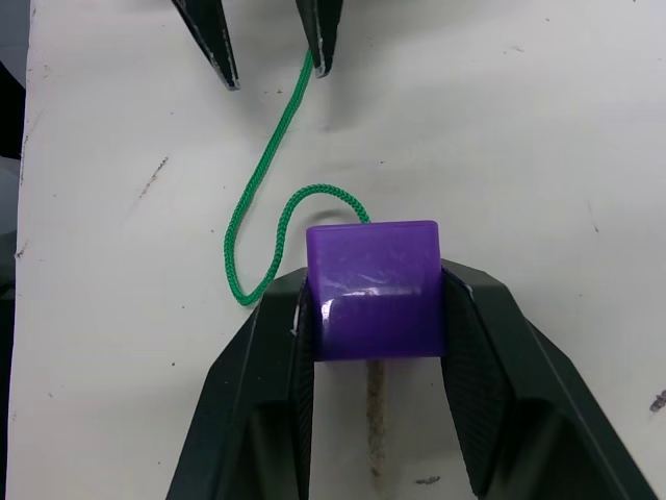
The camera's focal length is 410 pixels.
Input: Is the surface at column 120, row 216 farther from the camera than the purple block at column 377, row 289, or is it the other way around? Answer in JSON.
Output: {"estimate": "surface at column 120, row 216"}
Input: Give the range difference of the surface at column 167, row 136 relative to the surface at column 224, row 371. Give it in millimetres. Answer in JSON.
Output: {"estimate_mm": 65}
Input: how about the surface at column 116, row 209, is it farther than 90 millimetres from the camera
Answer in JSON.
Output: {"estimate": true}
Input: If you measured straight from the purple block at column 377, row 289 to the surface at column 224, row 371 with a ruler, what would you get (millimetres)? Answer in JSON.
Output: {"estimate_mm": 34}
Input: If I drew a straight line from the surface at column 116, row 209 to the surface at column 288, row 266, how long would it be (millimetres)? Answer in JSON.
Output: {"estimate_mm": 56}
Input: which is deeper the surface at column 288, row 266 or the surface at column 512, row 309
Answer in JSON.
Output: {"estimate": "surface at column 288, row 266"}
